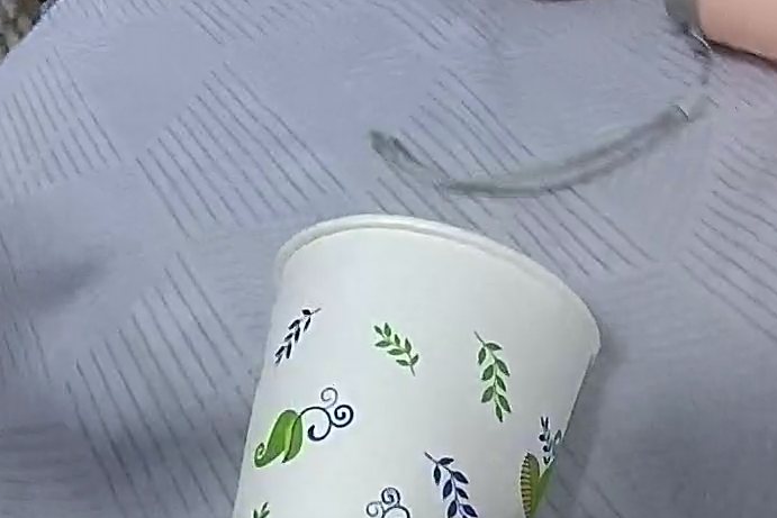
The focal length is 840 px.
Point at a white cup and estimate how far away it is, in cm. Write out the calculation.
Position in the image: (424, 359)
Endpoints: (253, 412), (544, 485)
Span in pixels = √((544 - 253)² + (485 - 412)²) = 300 px
Actual span ≈ 5.1 cm
Depth = focal length · actual span / span in pixels = 840 · 5.1 / 300 = 14.3 cm
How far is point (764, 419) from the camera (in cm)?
18.5
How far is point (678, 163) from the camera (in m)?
0.23
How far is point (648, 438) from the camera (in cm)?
19.2
